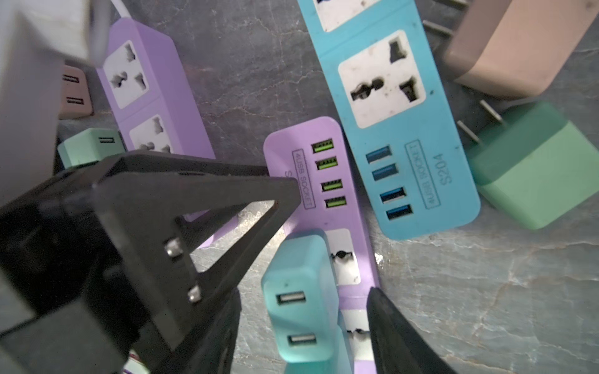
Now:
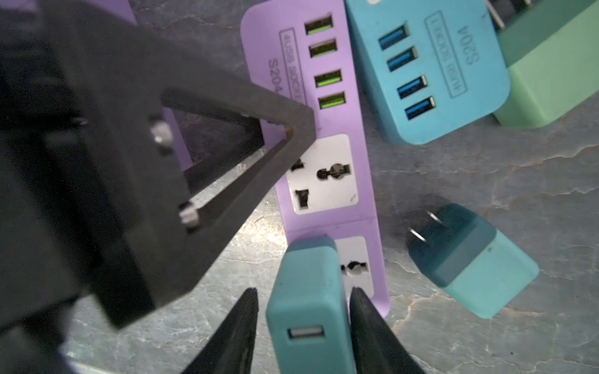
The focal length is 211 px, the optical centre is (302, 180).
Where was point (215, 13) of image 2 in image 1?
[256, 106]
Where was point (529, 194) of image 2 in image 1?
[550, 276]
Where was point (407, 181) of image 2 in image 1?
[422, 251]
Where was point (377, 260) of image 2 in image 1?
hidden
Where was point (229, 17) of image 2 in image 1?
[267, 109]
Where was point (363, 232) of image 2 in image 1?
hidden
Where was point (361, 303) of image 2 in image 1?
on the gripper
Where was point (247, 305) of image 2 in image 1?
on the gripper
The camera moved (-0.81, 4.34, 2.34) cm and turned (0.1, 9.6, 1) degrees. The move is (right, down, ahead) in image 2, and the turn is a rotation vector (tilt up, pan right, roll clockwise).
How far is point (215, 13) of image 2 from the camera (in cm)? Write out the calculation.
Match in image 1: (256, 106)
Lens distortion: small, but non-square pixels can throw off triangulation
Depth by eye ≈ 12.7 cm
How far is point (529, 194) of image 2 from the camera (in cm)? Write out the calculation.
Match in image 1: (550, 276)
Lens distortion: small
Corrected for the turn = (550, 276) rotated by (-0.1, -9.6, -1) degrees = (481, 258)
Parallax in y = 258 − 194 = 64 px
Pixels from centre = 258 − 180 = 78 px
Depth = (focal length × move down − pixels from centre × move ahead) / parallax = (211 × 4.34 − 78 × 2.34) / 64 = (915.74 − 182.52) / 64 = 733.22 / 64 = 11.5 cm
